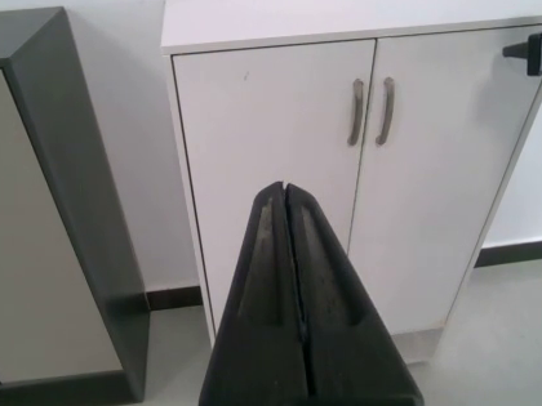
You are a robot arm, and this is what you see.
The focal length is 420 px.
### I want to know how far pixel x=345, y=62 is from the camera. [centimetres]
47.4 centimetres, roughly.

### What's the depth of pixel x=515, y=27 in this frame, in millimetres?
Roughly 487 millimetres.

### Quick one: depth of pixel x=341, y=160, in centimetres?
54.5 centimetres or so.

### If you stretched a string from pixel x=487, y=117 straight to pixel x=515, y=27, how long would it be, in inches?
Roughly 4.2 inches in a straight line.

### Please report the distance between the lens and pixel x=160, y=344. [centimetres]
That's 91.0 centimetres.

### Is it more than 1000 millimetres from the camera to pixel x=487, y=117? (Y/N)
N

